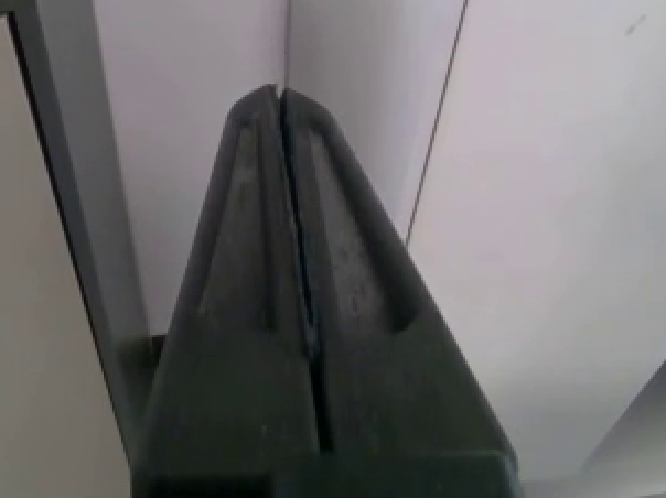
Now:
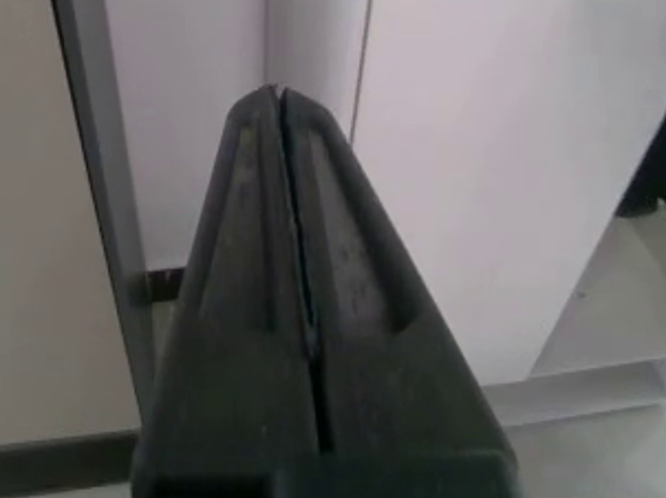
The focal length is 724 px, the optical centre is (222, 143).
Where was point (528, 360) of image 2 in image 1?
[579, 460]
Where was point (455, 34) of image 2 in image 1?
[536, 150]
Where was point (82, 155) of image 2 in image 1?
[77, 287]
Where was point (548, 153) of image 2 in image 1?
[629, 266]
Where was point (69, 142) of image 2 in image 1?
[61, 275]
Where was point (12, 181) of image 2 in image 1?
out of view
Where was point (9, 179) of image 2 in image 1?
out of view
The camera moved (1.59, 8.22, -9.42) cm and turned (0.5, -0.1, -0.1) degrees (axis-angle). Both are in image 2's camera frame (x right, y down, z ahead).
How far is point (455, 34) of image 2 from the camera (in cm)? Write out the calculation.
Match in image 1: (536, 150)
Lens distortion: small
Without the rotation = (536, 150) rotated by (-0.5, 0.1, 0.1) degrees = (538, 157)
Shift in y = 157 - 34 = 123 px
Pixels from centre = 157 - 143 = 14 px
Depth = (focal length × move down - pixels from centre × move ahead) / shift = (724 × 8.22 - 14 × (-9.42)) / 123 = (5951.28 - (-131.88)) / 123 = 6083.16 / 123 = 49.5 cm
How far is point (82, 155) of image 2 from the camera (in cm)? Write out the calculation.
Match in image 1: (77, 287)
Lens distortion: small
Without the rotation = (77, 287) rotated by (-0.5, 0.1, 0.1) degrees = (78, 293)
Shift in y = 293 - 155 = 138 px
Pixels from centre = 293 - 143 = 150 px
Depth = (focal length × move down - pixels from centre × move ahead) / shift = (724 × 8.22 - 150 × (-9.42)) / 138 = (5951.28 - (-1413)) / 138 = 7364.28 / 138 = 53.4 cm
